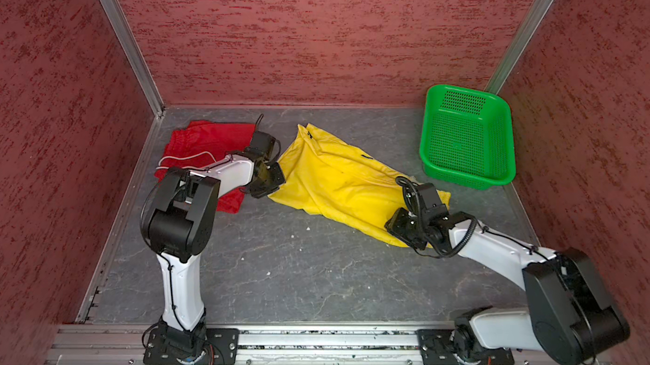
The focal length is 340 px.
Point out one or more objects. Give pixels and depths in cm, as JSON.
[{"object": "green plastic basket", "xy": [467, 140], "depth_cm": 113.7}]
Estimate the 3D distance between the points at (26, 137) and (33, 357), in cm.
45.9
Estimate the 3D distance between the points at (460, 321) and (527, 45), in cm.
82.9
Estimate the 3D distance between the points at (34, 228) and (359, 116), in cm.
95.6
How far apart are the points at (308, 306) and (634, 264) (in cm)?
69.4
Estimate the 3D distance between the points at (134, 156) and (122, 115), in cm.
15.6
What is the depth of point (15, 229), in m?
0.660
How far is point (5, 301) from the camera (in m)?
0.635
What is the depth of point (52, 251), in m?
0.753
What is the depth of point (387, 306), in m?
0.815
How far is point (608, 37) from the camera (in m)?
0.758
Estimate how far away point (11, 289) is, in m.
0.644
